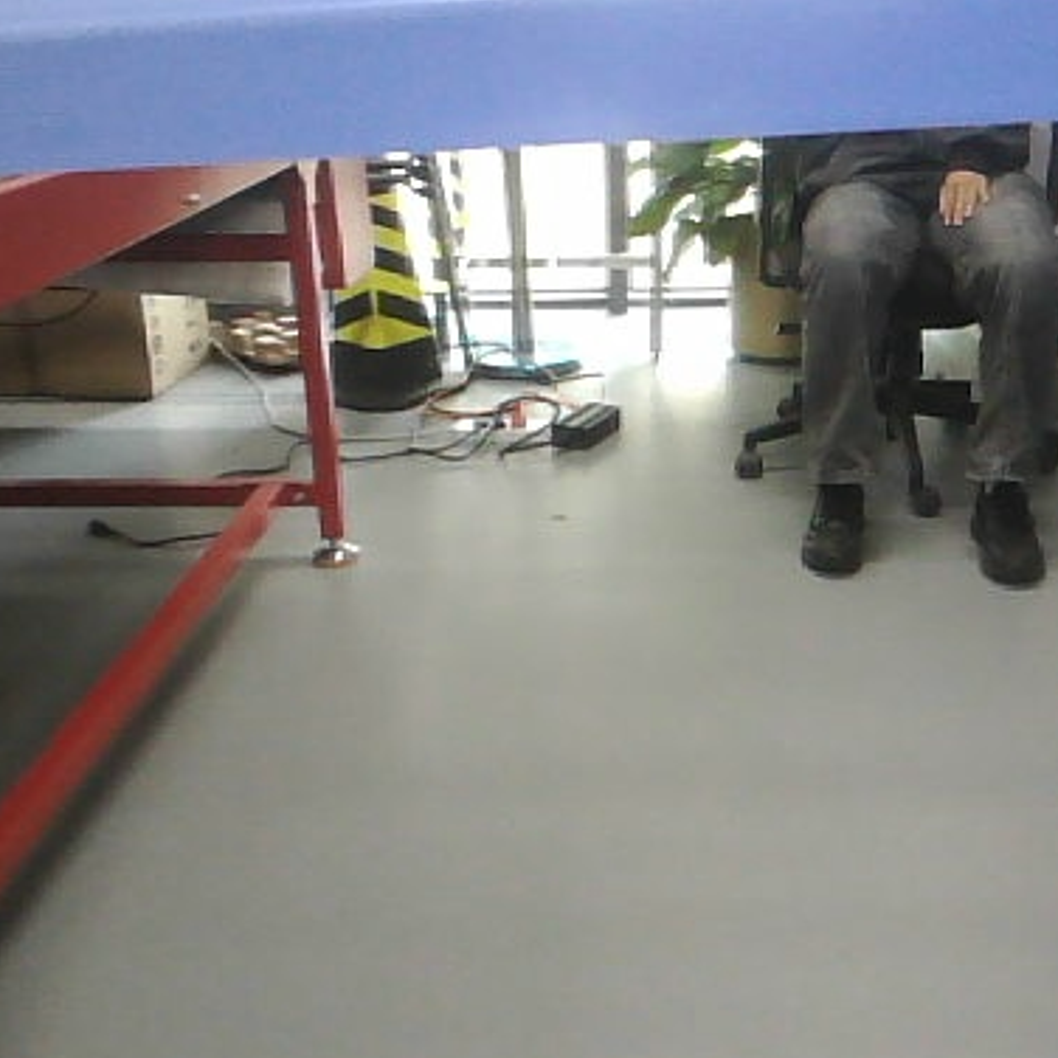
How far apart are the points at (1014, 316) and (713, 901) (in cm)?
121.4
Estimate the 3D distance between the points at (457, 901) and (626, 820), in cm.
24.9
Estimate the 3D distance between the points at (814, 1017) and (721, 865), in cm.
28.3
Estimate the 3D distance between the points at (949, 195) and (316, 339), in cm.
113.4
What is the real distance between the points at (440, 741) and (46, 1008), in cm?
63.5
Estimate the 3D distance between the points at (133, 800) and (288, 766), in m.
0.20
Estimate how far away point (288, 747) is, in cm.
186.2
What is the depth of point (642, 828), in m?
1.69
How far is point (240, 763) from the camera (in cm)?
185.0
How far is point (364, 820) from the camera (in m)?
1.72
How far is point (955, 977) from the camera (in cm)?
143.3
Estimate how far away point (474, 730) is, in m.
1.92
